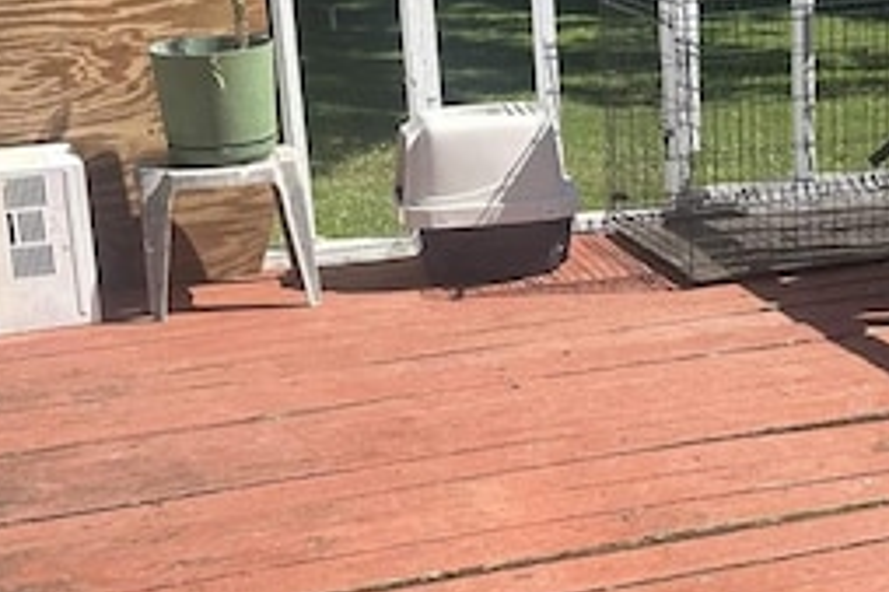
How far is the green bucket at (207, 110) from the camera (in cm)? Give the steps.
Edges: (214, 35), (214, 168)
Physical size ≈ 27.4 cm
Size in the image = 168 - 35 = 133 px
Focal length ≈ 2010 px
Distance from the camera = focal length · physical size / size in the image = 2010 · 27.4 / 133 = 414.1 cm
